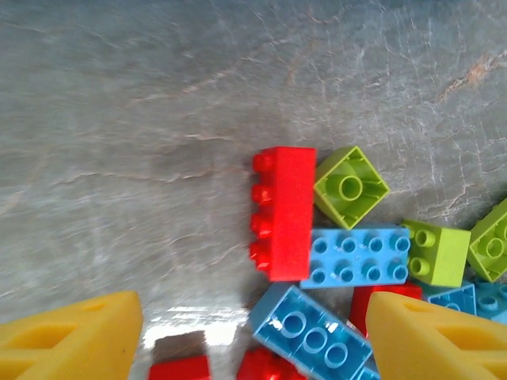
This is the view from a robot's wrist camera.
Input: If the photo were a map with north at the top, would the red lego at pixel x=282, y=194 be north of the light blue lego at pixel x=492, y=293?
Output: Yes
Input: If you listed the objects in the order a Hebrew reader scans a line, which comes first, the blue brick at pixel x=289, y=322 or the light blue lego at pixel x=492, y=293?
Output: The light blue lego
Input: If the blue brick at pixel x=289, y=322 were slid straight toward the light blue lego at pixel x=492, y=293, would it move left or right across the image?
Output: Right
